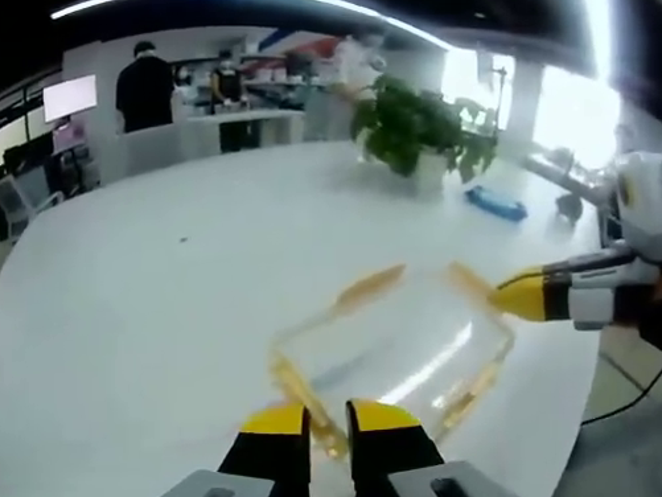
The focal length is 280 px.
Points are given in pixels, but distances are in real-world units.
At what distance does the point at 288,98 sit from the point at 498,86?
3.308m

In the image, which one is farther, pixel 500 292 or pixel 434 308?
pixel 434 308

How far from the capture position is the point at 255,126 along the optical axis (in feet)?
10.591

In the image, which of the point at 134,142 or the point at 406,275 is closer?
the point at 406,275

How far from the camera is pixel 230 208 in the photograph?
0.555 meters

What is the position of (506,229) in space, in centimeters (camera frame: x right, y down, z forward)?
(41.6, -5.4, 57.2)

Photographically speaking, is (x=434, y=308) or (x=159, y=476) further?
(x=434, y=308)

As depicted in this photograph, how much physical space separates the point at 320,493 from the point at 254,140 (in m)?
3.692

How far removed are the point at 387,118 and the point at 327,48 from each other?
4.864 m

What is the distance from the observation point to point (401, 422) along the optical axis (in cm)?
8.3

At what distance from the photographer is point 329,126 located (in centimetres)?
146.8

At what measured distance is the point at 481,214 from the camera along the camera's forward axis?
24.66 inches

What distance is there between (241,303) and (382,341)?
0.169 metres

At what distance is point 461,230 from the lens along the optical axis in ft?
1.744

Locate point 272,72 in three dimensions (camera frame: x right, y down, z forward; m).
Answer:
(-0.943, -2.974, 3.957)

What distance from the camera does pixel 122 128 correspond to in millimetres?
1539

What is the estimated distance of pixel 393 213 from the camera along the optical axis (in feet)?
1.875

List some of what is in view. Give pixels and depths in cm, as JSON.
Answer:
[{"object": "container", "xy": [391, 344], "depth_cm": 27.7}]
